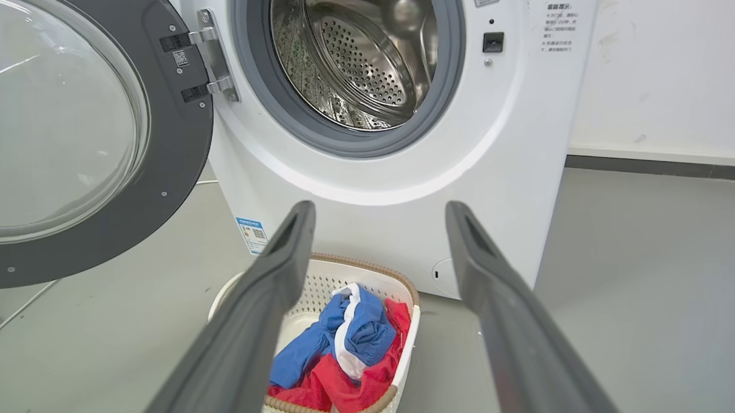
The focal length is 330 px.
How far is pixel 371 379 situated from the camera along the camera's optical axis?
448mm

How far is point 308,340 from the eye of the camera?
21.58 inches

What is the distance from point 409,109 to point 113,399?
853 millimetres

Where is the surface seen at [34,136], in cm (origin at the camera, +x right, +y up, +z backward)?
(-40.7, 8.5, -39.2)

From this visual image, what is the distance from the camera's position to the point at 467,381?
0.542m

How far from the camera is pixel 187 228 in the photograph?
99.1 centimetres

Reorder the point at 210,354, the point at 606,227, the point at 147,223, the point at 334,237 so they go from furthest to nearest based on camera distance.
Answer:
the point at 606,227, the point at 334,237, the point at 147,223, the point at 210,354

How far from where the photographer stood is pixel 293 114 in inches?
21.78

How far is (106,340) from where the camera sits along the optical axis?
2.287 feet

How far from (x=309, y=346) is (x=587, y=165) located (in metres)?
0.924

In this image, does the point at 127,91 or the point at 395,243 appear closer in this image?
the point at 127,91

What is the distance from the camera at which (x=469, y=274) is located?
86mm

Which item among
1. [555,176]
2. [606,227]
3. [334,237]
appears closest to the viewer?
[555,176]

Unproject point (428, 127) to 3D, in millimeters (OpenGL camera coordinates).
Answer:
(86, 113, -465)

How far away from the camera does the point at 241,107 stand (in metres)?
0.566

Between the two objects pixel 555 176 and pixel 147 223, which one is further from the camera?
pixel 147 223

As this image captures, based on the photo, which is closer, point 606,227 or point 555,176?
point 555,176

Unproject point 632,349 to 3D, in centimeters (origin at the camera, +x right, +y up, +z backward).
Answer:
(44.5, -24.1, -54.1)

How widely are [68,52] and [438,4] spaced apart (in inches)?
17.23

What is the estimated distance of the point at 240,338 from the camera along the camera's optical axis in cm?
6.8

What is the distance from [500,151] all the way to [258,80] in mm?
383

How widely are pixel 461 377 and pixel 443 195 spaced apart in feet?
0.999

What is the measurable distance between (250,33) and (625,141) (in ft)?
3.214
